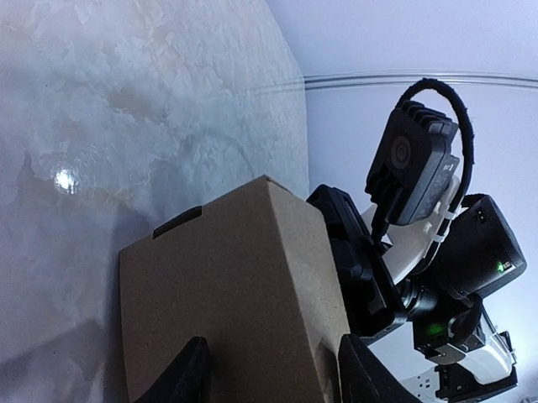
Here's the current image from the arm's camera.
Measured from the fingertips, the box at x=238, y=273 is 2.9cm away.
